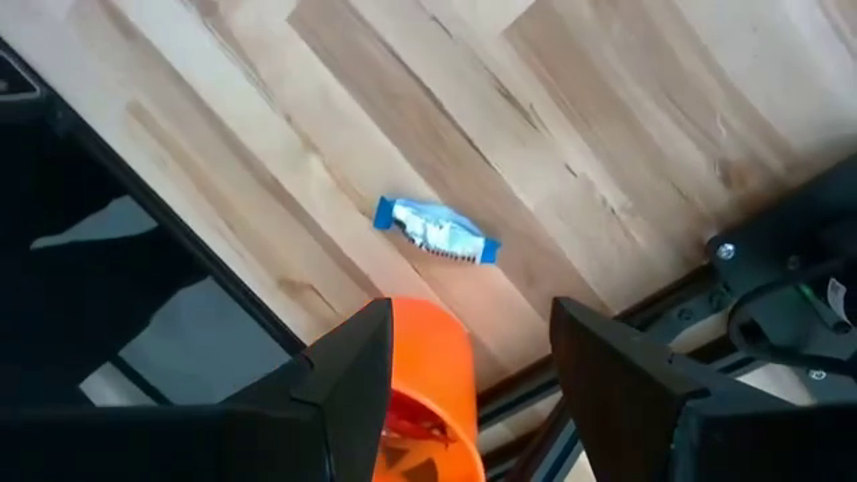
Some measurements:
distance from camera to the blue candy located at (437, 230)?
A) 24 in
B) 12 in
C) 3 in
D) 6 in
B) 12 in

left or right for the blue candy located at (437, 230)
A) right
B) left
B) left

